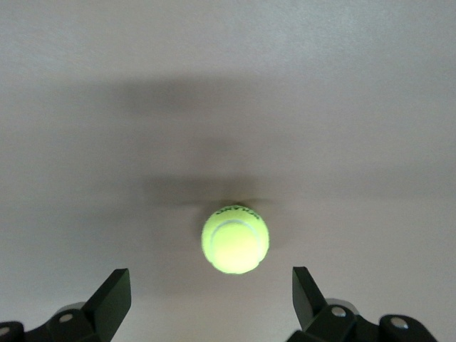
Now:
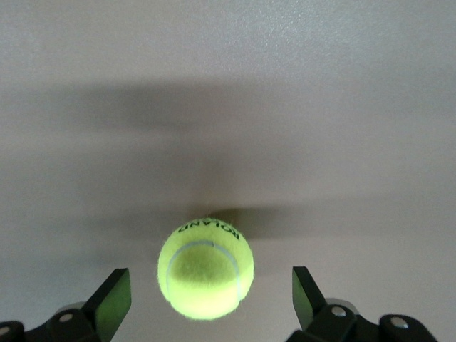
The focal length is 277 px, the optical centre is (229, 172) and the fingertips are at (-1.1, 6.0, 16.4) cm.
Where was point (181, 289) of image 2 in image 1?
[220, 253]
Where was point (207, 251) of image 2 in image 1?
[237, 227]
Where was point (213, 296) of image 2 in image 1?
[241, 257]
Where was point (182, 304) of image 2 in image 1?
[220, 263]
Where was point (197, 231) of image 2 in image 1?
[230, 214]
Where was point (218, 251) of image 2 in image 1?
[245, 227]
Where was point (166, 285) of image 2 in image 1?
[209, 250]
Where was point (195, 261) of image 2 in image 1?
[230, 234]
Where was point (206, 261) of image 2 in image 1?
[237, 233]
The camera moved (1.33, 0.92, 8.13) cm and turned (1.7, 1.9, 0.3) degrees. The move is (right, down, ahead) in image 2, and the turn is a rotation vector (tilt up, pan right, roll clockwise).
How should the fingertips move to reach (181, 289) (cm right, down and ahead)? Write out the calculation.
In image 1: (220, 253)
Lens distortion: small
With the camera's turn undone = (220, 253) rotated by (-1.7, -1.9, -0.3) degrees = (211, 262)
Parallax in x = 211 - 181 = 30 px
Pixels from centre = 211 - 229 = -18 px
Depth = (focal length * move right - pixels from centre * move ahead) / parallax = (277 * 1.33 - (-18) * 8.13) / 30 = (368.41 - (-146.34)) / 30 = 514.75 / 30 = 17.2 cm
Right of the camera = (x - centre x) * depth / focal length = (181 - 229) * 17.2 / 277 = -3.0 cm
Down from the camera = (y - centre y) * depth / focal length = (289 - 172) * 17.2 / 277 = 7.3 cm
From the fingertips = (right, down, depth) - fingertips = (-3.0, 7.3, 17.2) - (-1.1, 6.0, 16.4) = (-1.9, 1.3, 0.8) cm
Between the fingers? maybe
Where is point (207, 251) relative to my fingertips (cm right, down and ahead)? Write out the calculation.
In image 1: (237, 227)
Lens distortion: small
With the camera's turn undone = (237, 227) rotated by (-1.7, -1.9, -0.3) degrees = (228, 236)
Parallax in x = 228 - 207 = 21 px
Pixels from centre = 228 - 229 = -1 px
Depth = (focal length * move right - pixels from centre * move ahead) / parallax = (277 * 1.33 - (-1) * 8.13) / 21 = (368.41 - (-8.13)) / 21 = 376.54 / 21 = 17.9 cm
Right of the camera = (x - centre x) * depth / focal length = (207 - 229) * 17.9 / 277 = -1.4 cm
Down from the camera = (y - centre y) * depth / focal length = (251 - 172) * 17.9 / 277 = 5.1 cm
From the fingertips = (right, down, depth) - fingertips = (-1.4, 5.1, 17.9) - (-1.1, 6.0, 16.4) = (-0.3, -0.9, 1.5) cm
Between the fingers? no
